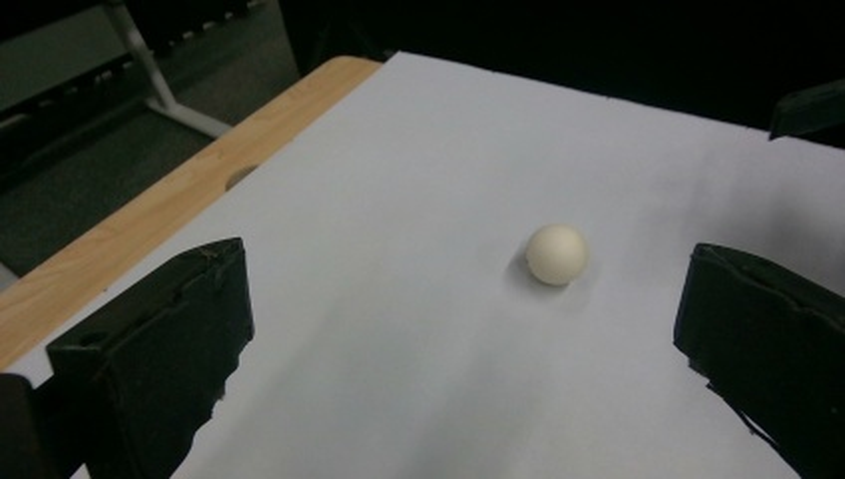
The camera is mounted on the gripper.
How far back from the lens is the ball at <557, 254> (inches)?
10.5in
is the ball at <557, 254> over 3in wide
no
